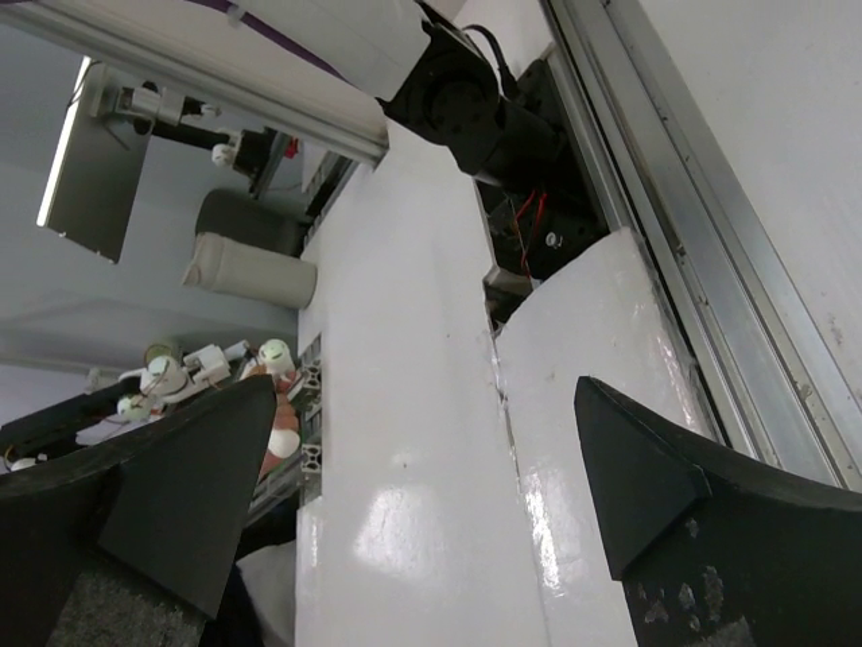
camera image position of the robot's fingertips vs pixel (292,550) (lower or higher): higher
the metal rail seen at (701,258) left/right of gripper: right
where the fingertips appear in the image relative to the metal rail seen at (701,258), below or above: below
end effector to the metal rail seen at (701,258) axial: 142 millimeters
